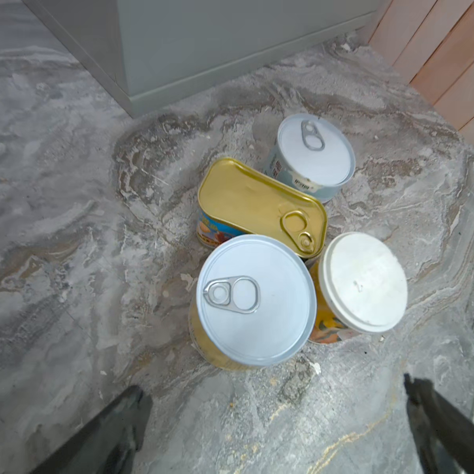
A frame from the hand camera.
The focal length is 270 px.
> Not the length, the width: how wide is the cream-lidded tin near (313, 160)?
7.3 cm
> the depth at the gold-topped rectangular tin near (247, 203)?
20.1 cm
> Depth estimate for the cream-lidded tin near (313, 160), please.
22.7 cm
